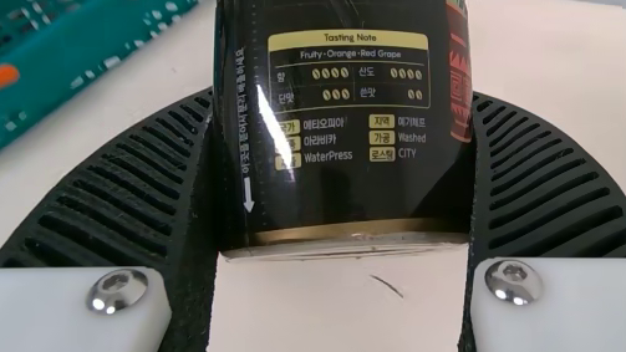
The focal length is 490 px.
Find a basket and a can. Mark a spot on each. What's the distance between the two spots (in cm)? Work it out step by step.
Basket: pixel (66, 19), depth ≈ 44.4 cm
Can: pixel (342, 70), depth ≈ 9.4 cm
Offset in the image plane ≈ 29.3 cm
Depth offset = 44.4 - 9.4 = 35.0 cm
Straight-line distance = √(offset in the image plane² + depth offset²) = √(29.3² + 35.0²) = 45.6 cm
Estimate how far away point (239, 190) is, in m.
0.095
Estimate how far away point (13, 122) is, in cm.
42.7
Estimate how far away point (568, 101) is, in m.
0.364
